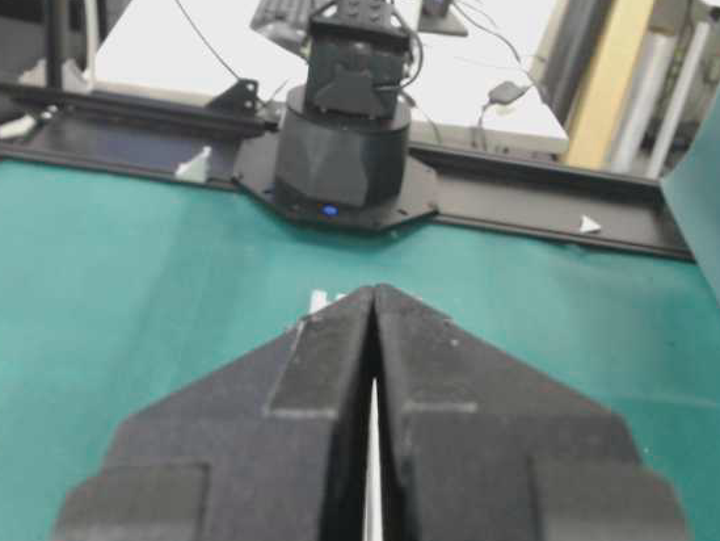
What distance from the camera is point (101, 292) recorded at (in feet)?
2.079

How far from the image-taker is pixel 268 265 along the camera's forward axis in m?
0.706

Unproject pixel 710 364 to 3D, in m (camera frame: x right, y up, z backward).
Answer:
(0.295, -0.079, -0.711)

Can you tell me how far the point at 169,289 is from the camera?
652mm

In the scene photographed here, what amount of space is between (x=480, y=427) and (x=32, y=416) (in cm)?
48.8

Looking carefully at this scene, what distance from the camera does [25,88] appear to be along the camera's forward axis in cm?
89.0

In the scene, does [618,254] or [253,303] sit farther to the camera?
[618,254]

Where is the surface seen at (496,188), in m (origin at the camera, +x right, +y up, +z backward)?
(0.147, 0.089, -0.920)

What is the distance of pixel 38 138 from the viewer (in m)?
0.825

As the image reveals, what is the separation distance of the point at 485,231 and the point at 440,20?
83.5 cm

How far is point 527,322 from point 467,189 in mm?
234

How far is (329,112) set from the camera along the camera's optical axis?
28.44 inches

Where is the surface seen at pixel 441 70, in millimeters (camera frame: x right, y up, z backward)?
(125, 308, -1315)

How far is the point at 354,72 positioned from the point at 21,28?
4.414ft

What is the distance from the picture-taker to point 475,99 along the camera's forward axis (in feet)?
4.028

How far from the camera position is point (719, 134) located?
78.4 centimetres

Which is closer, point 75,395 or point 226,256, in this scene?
point 75,395

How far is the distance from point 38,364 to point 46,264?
0.119 meters

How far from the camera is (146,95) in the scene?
40.65 inches

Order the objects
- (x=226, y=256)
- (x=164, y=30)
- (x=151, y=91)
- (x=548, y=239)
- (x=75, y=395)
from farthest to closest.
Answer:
1. (x=164, y=30)
2. (x=151, y=91)
3. (x=548, y=239)
4. (x=226, y=256)
5. (x=75, y=395)

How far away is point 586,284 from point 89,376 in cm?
45.2

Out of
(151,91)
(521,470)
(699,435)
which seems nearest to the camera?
(521,470)

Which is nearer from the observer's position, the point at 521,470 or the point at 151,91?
the point at 521,470
